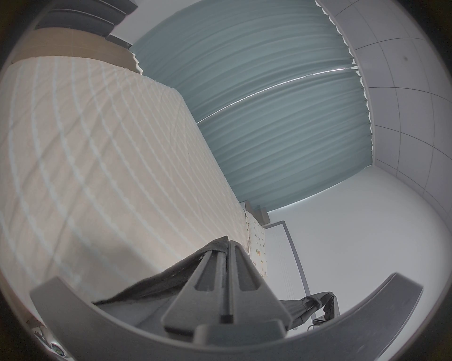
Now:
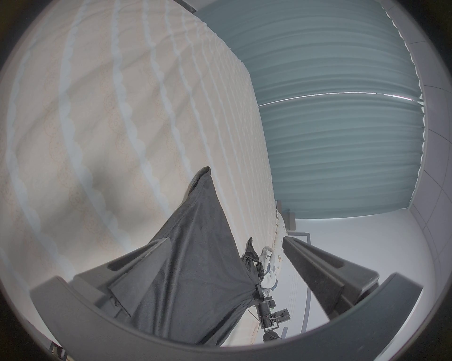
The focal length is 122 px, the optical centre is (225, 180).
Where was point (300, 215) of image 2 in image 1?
[271, 208]
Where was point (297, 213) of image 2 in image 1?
[268, 207]
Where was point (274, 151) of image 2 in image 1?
[225, 157]
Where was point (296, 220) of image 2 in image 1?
[269, 213]
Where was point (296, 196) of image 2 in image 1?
[260, 191]
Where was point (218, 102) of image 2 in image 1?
[139, 134]
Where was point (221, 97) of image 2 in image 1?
[143, 129]
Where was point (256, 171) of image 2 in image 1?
[199, 179]
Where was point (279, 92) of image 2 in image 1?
[215, 104]
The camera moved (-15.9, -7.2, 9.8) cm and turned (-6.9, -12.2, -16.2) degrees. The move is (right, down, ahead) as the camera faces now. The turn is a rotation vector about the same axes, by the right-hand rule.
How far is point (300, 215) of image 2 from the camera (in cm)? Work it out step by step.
Match in image 1: (271, 208)
Lens distortion: too large to triangulate
Depth by eye ~ 171.6 cm
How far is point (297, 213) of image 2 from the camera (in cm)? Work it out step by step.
Match in image 1: (268, 207)
Lens distortion: too large to triangulate
Depth by eye ~ 171.8 cm
